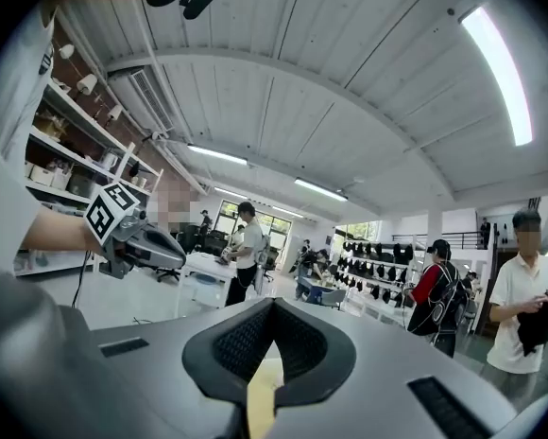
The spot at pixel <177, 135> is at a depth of 2.54 meters.
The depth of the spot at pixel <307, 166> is 2.75 meters.
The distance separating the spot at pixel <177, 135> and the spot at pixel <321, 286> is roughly 4.41 meters.
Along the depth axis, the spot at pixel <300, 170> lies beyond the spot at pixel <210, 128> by 0.68 meters.
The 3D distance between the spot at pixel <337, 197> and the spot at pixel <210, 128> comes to 2.84 meters.
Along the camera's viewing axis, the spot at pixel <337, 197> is 2.82 meters out.
